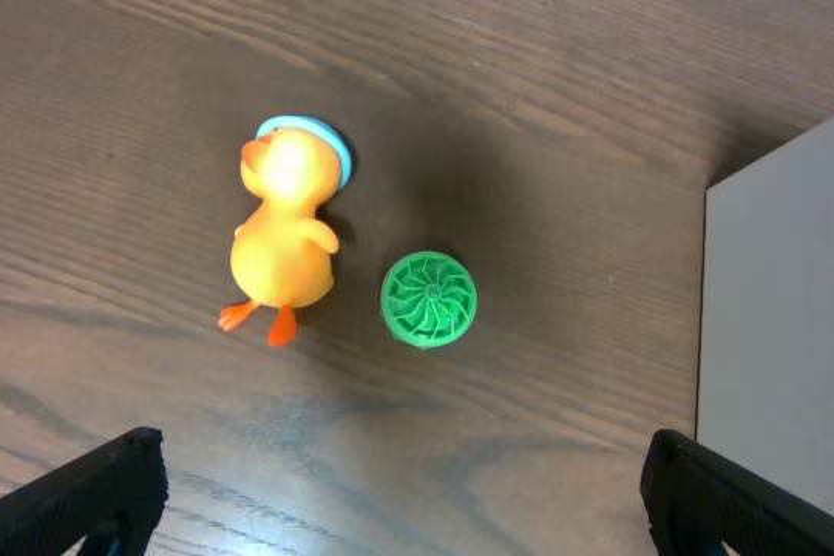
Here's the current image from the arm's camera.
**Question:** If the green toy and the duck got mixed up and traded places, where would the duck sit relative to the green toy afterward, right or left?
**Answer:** right

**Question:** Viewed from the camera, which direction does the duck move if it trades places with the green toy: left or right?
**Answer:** right

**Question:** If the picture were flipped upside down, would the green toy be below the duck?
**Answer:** no

